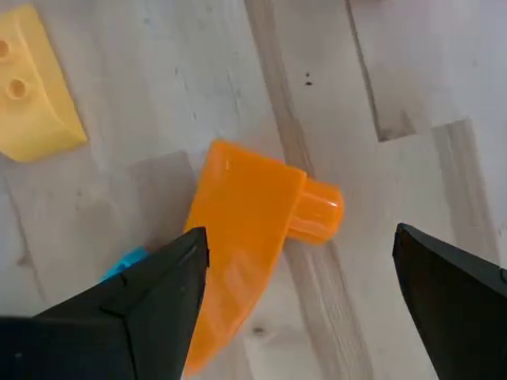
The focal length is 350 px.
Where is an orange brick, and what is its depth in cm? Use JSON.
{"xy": [250, 238], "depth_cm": 13.2}
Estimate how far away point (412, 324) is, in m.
0.167
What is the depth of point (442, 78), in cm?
15.6
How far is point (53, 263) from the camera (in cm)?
16.6
